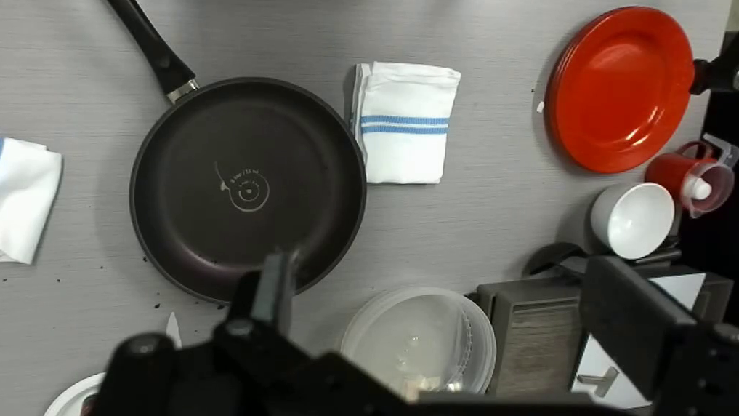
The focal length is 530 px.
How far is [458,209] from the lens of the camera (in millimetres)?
848

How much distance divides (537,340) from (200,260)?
48.5cm

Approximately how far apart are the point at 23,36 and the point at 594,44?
2.507 feet

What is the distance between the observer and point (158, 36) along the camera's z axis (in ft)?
1.938

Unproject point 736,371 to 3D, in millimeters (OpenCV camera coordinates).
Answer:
(70, 31, 106)

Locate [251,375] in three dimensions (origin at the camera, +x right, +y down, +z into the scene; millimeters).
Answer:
(-23, 32, 100)

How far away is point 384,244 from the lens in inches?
32.40

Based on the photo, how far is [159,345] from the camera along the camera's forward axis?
0.335 feet

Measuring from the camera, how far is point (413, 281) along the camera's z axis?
857 millimetres

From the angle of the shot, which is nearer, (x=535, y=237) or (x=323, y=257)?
(x=323, y=257)

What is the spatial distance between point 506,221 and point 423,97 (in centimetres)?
26.2

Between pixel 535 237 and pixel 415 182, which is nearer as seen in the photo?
pixel 415 182

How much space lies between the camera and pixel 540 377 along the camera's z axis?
793mm

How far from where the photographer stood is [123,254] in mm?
700

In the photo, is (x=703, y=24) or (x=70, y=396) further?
(x=703, y=24)

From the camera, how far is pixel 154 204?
26.11 inches

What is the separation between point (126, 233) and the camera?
695 millimetres

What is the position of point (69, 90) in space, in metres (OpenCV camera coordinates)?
(-0.365, -0.143, 0.627)

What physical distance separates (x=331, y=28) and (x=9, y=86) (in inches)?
15.73

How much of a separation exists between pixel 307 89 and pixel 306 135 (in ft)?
0.205

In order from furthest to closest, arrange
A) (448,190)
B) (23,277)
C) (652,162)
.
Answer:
(652,162), (448,190), (23,277)

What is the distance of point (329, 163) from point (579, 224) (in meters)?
0.462

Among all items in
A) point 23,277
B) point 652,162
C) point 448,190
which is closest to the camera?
point 23,277
